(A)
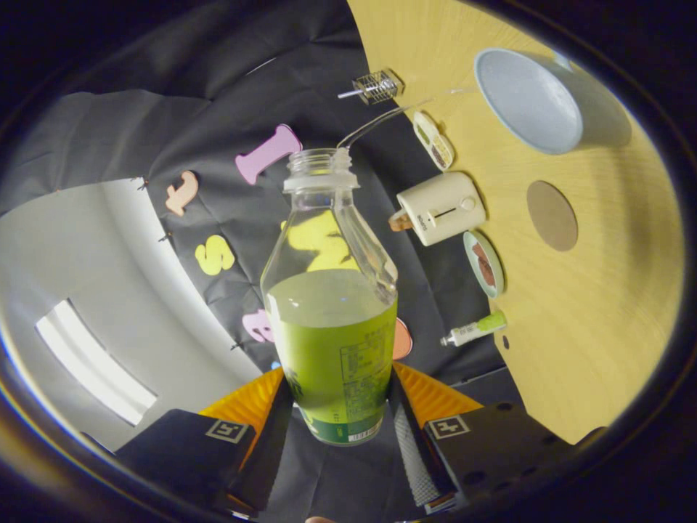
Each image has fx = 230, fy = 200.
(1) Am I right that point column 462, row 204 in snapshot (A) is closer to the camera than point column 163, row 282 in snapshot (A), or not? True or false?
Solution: True.
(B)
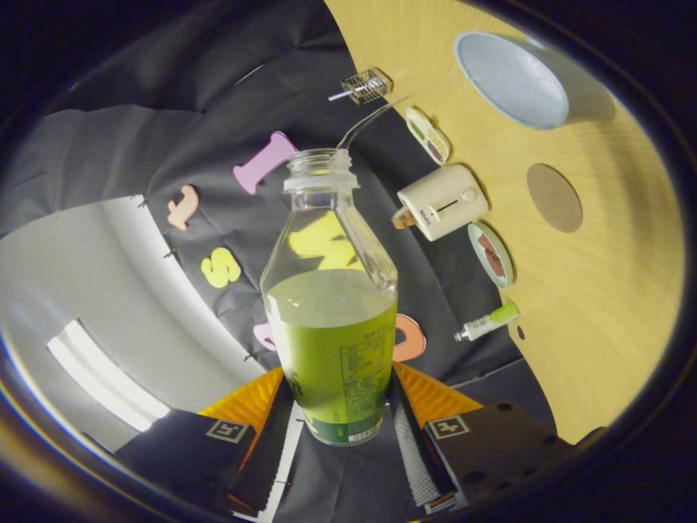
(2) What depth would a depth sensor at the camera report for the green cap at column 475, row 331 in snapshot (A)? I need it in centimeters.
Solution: That's 60.1 cm.
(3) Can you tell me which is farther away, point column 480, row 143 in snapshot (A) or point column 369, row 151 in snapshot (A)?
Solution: Point column 369, row 151 in snapshot (A) lies farther out.
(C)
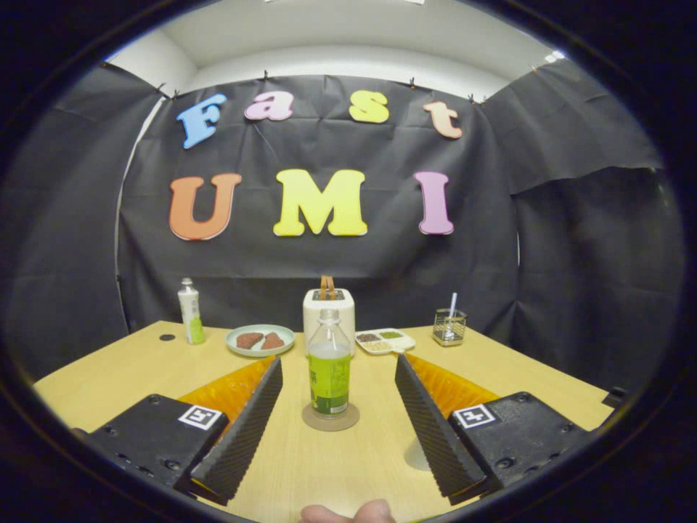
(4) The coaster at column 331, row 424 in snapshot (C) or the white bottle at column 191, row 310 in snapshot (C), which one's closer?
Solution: The closer one is the coaster.
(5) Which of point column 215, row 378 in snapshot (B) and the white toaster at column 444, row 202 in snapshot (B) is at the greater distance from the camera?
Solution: It would be point column 215, row 378 in snapshot (B).
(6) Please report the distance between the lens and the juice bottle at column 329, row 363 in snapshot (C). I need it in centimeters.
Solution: That's 27.6 cm.
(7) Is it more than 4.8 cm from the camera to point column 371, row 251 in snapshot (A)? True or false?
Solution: True.
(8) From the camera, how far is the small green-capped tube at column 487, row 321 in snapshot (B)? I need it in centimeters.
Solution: About 57.6 cm.
